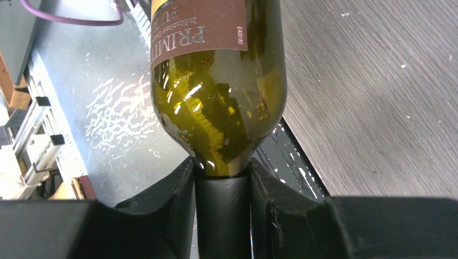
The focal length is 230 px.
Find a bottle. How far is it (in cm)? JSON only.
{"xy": [218, 74], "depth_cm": 9.9}
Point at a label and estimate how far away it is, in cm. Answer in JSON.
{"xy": [196, 25], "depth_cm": 10.0}
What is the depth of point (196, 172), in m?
0.121
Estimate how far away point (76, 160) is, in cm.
56.6
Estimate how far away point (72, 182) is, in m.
0.509
